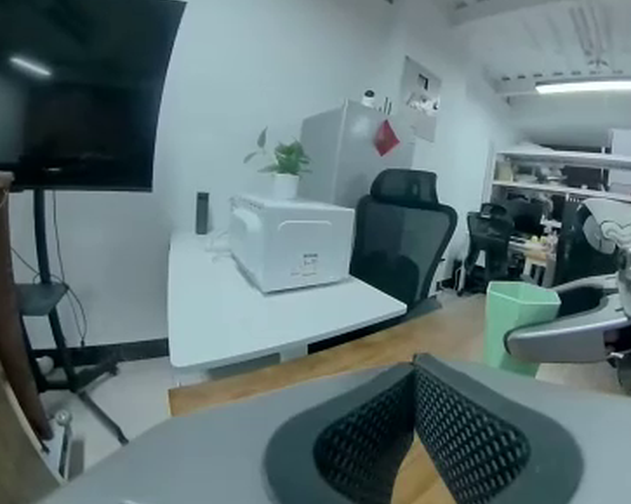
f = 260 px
The depth gap between the spot at column 358, row 358 and the farther spot at column 225, row 289 is 10.4 in.
Looking at the spot at column 520, row 344 and the spot at column 558, row 66, the one further back is the spot at column 558, row 66.
The range from the camera to the cup at pixel column 522, row 320 is 6.3 in.
Going straight from the spot at column 503, row 183 to the cup at pixel column 522, row 320 covers 135.5 in.
